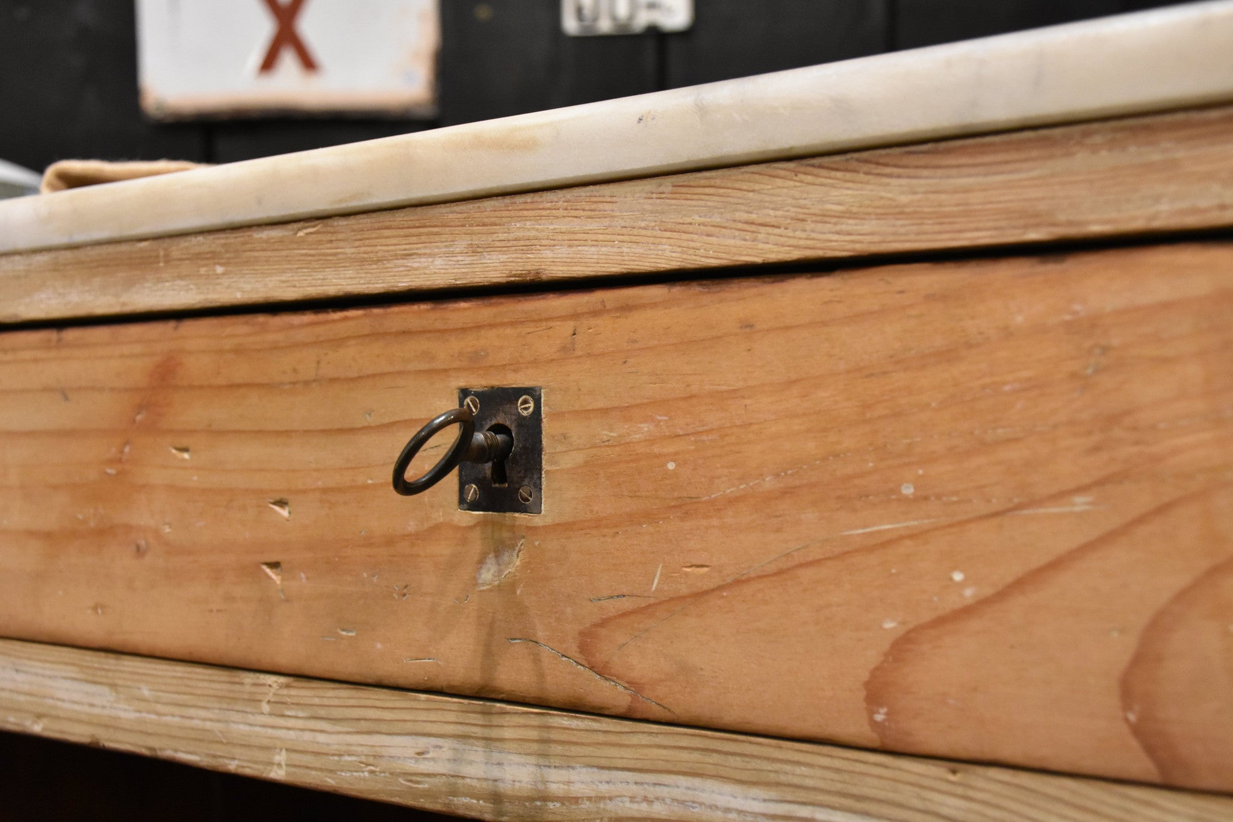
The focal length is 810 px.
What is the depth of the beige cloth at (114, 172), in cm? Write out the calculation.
Edges: (40, 191), (207, 164)
Real size: about 8.8 cm
Size in pixels = sqrt((207 - 40)^2 + (191 - 164)^2) = 169 px
Depth = focal length * real size / size in pixels = 810 * 8.8 / 169 = 42.2 cm
